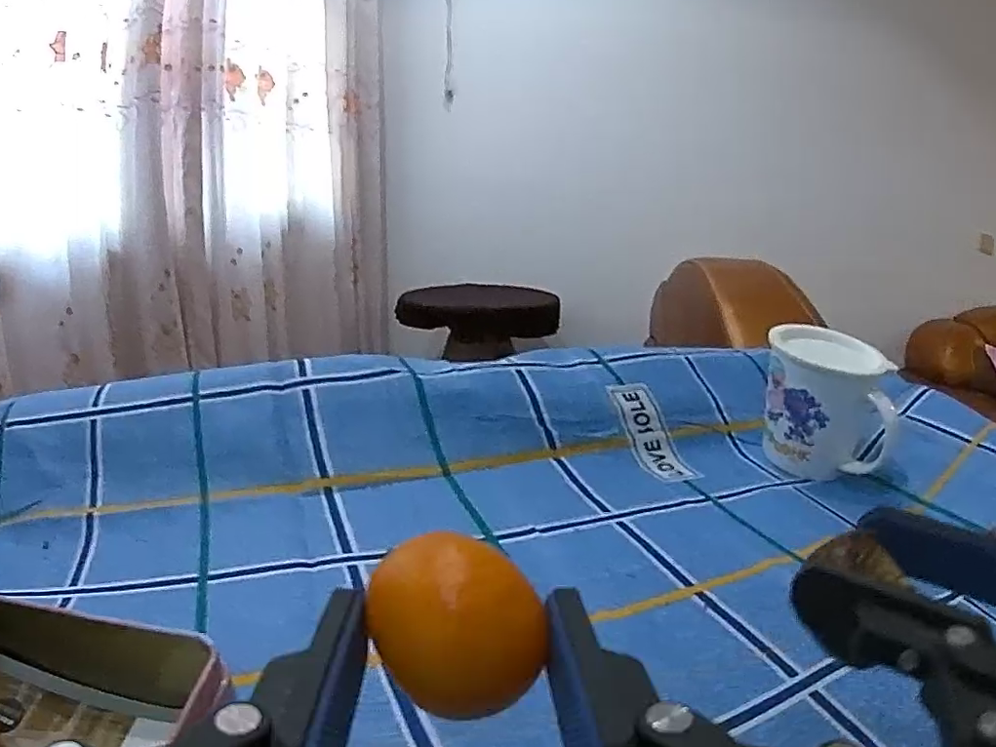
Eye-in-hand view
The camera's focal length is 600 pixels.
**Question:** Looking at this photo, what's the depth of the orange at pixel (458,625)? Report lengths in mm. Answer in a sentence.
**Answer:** The range from the camera to the orange at pixel (458,625) is 105 mm.

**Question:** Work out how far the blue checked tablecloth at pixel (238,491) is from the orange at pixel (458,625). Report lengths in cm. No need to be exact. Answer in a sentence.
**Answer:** A string stretched from the blue checked tablecloth at pixel (238,491) to the orange at pixel (458,625) would measure 28 cm.

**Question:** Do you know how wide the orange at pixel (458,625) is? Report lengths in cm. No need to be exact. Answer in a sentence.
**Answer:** The orange at pixel (458,625) is approximately 3 cm in width.

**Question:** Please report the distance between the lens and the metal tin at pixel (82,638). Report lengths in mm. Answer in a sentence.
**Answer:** Along the camera's viewing axis, the metal tin at pixel (82,638) is 184 mm out.

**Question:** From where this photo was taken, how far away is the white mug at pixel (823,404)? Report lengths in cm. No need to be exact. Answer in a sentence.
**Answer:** From where the picture was taken, the white mug at pixel (823,404) is about 36 cm away.

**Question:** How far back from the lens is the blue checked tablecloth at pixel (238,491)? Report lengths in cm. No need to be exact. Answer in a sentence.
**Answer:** The camera is separated from the blue checked tablecloth at pixel (238,491) by 36 cm.

